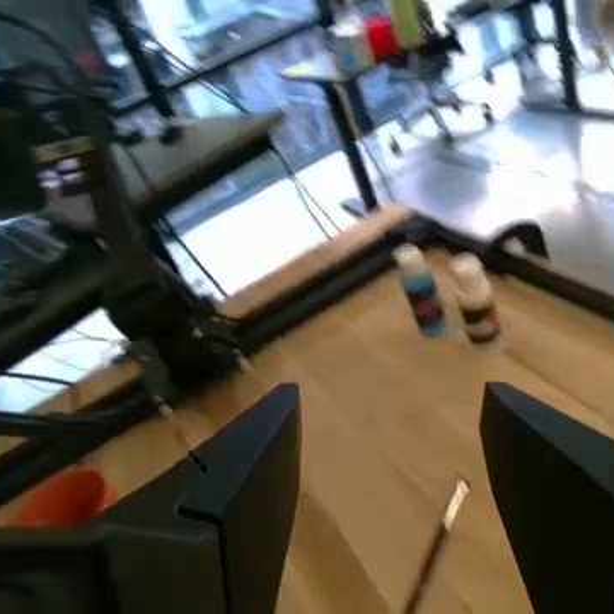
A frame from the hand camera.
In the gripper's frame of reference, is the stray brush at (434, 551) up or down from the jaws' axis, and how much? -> 25.6 cm down
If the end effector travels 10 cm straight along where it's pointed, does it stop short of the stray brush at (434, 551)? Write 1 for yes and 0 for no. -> 1
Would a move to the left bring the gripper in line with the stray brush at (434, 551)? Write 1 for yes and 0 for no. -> 0
